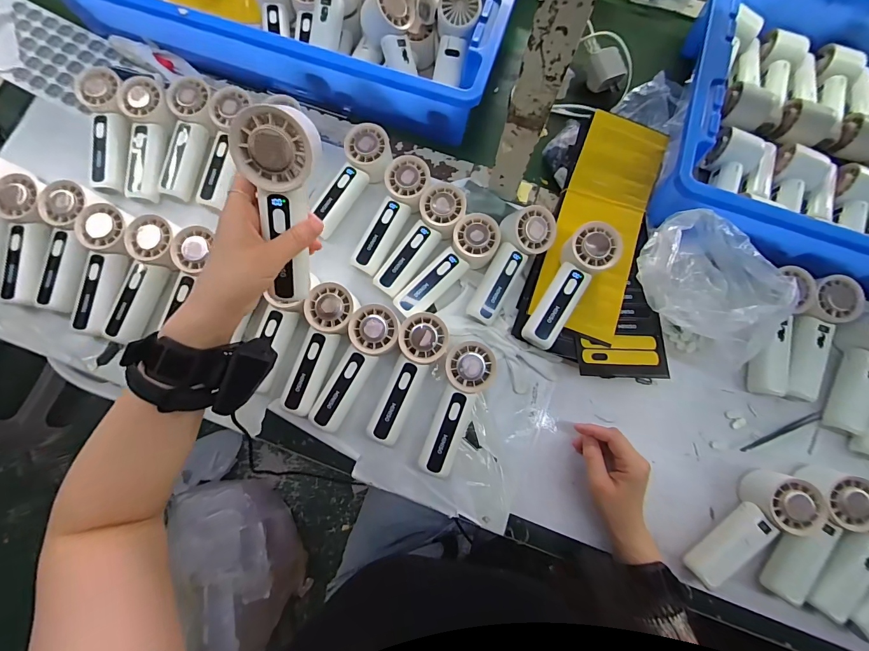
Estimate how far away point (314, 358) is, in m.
0.42
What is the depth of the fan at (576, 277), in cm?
43.8
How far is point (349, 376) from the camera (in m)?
0.41
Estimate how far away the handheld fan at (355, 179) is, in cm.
48.1
